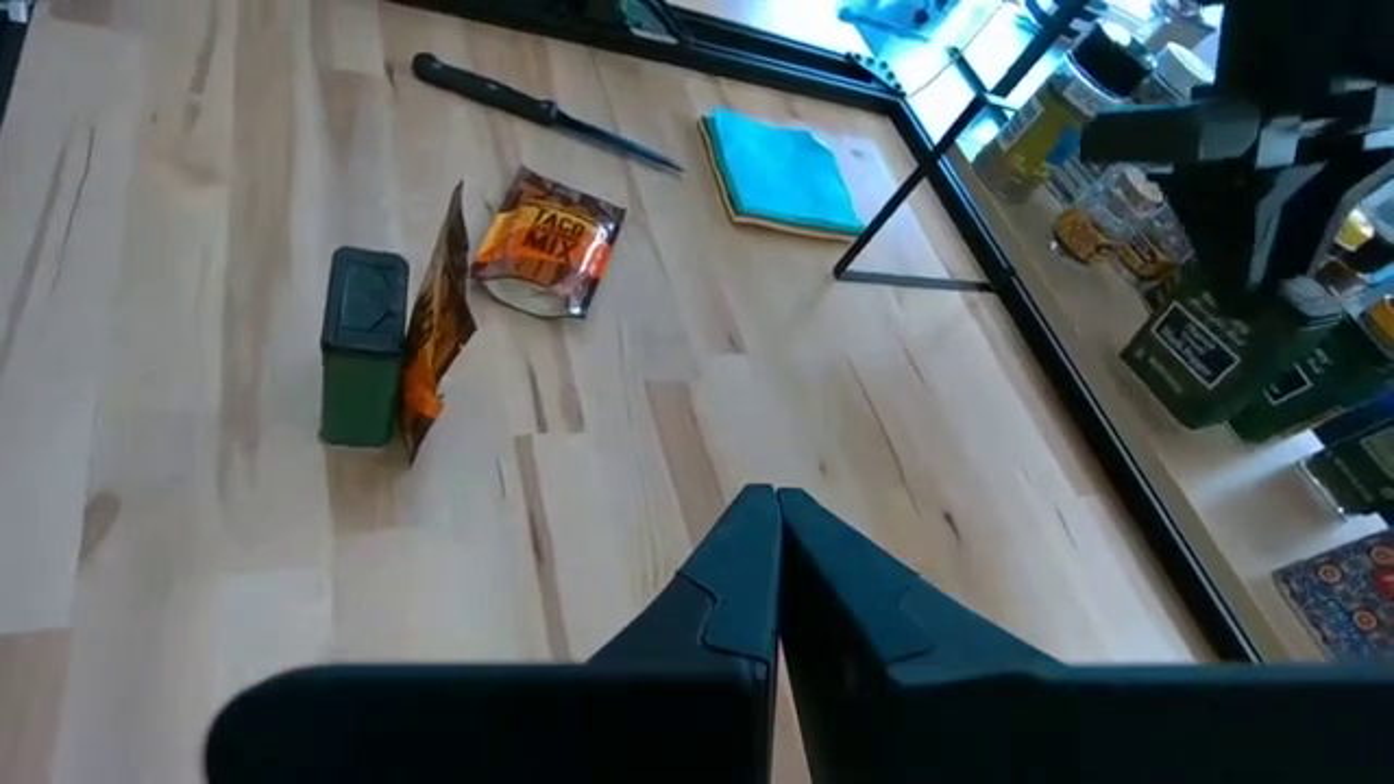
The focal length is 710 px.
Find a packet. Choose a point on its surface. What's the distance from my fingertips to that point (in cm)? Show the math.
Where the fingertips would meet: pixel (774, 516), depth ≈ 10.9 cm
Packet: pixel (554, 229), depth ≈ 46.9 cm
Forward = object depth - fingertip depth = 46.9 - 10.9 = 36.0 cm
Right of the fingertips ≈ -11.2 cm
Down from the fingertips ≈ -12.9 cm
Straight-line distance = √(forward² + right² + down²) = √(36.0² + (-11.2)² + (-12.9)²) = 39.8 cm
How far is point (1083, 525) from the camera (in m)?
0.549
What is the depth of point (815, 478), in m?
0.461
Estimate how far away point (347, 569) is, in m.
0.316
